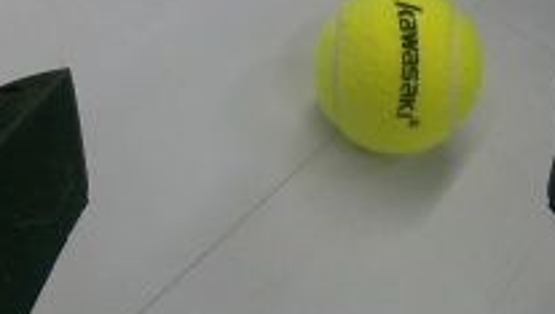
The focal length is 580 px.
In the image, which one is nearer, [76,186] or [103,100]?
[76,186]

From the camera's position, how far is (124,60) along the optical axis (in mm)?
260

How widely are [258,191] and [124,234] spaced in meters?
0.054

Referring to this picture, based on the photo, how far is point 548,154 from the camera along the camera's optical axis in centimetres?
26.3

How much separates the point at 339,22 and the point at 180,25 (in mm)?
92

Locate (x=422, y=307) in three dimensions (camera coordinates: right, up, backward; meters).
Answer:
(0.053, -0.055, -0.212)

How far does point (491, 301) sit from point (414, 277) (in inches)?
1.19

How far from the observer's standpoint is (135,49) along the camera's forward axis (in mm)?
265

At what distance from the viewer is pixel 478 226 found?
0.236 meters

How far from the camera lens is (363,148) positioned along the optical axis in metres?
0.251

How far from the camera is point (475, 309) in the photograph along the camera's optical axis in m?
0.214

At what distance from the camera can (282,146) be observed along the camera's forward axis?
0.245 m

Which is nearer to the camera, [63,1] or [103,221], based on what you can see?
[103,221]

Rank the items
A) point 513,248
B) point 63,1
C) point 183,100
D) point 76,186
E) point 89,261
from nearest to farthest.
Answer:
point 76,186
point 89,261
point 513,248
point 183,100
point 63,1

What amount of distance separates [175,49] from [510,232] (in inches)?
6.54

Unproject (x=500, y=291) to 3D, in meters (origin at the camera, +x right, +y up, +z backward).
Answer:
(0.084, -0.051, -0.220)

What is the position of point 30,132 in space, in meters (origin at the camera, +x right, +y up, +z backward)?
(-0.035, 0.003, -0.083)

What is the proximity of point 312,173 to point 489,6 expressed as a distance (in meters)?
0.158

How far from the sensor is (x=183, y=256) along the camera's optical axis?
0.690 feet

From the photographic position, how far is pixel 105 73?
255 mm

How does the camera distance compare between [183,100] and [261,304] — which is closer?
[261,304]

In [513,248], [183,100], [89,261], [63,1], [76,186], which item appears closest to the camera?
[76,186]

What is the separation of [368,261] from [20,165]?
16.1 cm
